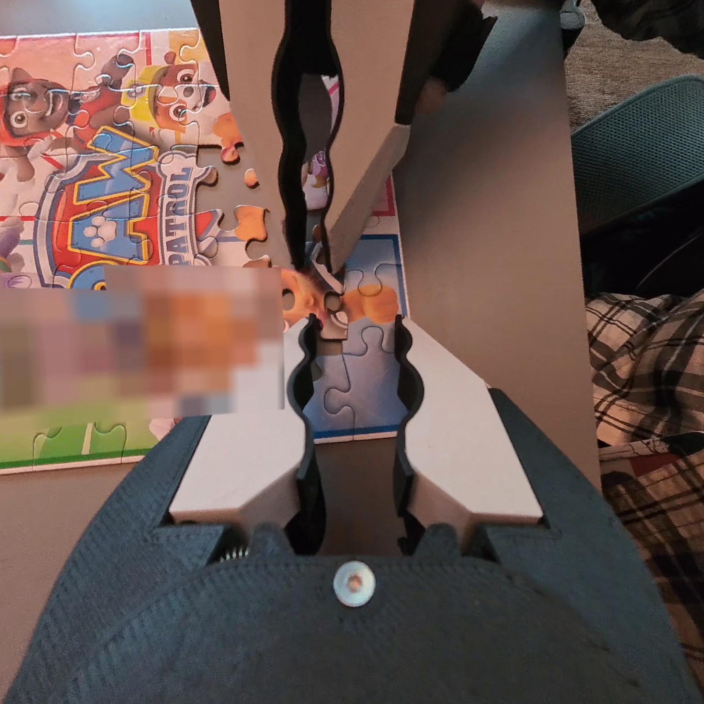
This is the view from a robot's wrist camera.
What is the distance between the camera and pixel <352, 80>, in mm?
around 105 millimeters
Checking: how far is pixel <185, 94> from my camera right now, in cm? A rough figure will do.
around 18 centimeters
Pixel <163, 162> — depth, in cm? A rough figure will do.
around 17 centimeters
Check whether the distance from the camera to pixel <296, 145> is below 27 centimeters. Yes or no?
yes
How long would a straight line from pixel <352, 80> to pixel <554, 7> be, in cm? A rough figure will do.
around 19 centimeters
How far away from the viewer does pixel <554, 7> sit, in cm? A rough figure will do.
around 20 centimeters
